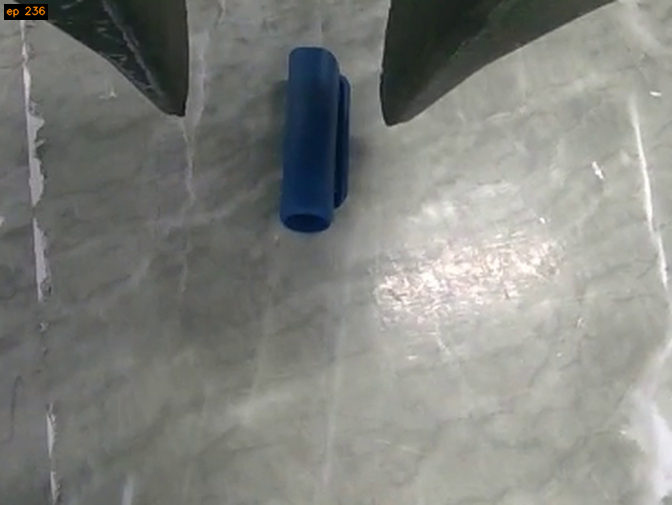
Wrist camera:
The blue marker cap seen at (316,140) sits 15 cm from the camera.
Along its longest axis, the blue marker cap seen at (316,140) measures 4 cm.
